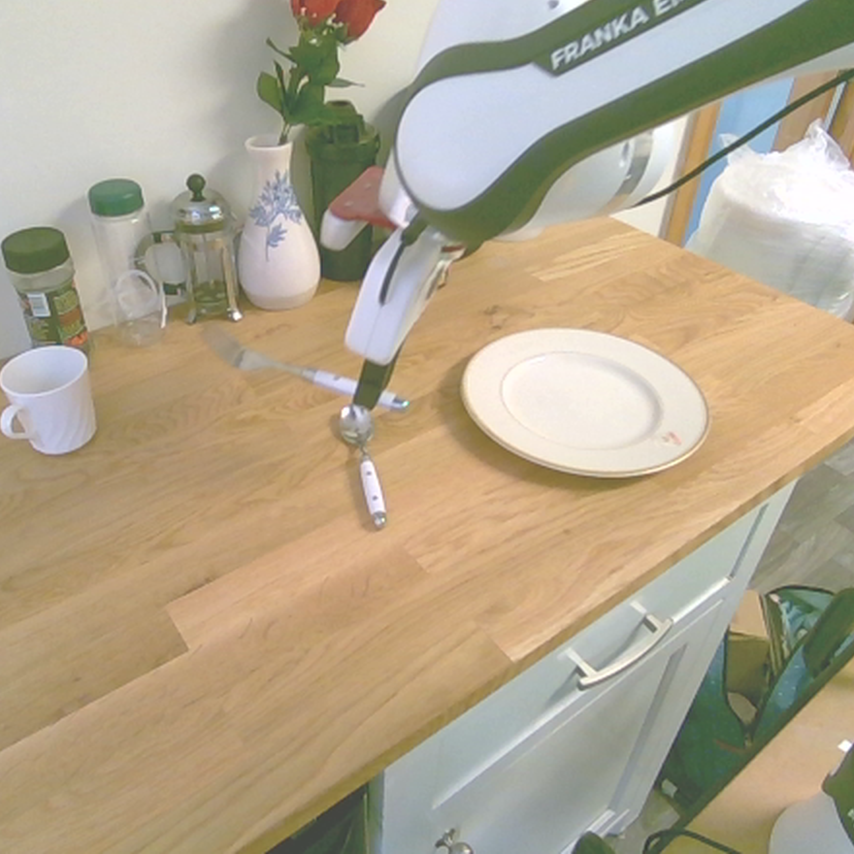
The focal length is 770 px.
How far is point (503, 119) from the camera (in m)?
0.366
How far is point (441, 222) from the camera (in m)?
0.414
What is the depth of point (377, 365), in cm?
63.9
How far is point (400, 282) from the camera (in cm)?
50.6
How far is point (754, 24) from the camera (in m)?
0.295
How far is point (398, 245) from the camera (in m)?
0.493
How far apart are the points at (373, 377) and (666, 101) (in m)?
0.363
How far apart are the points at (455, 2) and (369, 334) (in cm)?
21.3
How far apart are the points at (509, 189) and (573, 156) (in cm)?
3.4
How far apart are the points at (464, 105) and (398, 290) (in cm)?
15.3
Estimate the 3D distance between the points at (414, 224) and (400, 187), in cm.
3.6
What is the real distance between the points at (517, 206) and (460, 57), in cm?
8.0
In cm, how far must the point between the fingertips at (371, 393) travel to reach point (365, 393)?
1.1
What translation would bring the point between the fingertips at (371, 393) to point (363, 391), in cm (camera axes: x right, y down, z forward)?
-0.7, -0.2, -1.0
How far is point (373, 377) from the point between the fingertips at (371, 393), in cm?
2.9
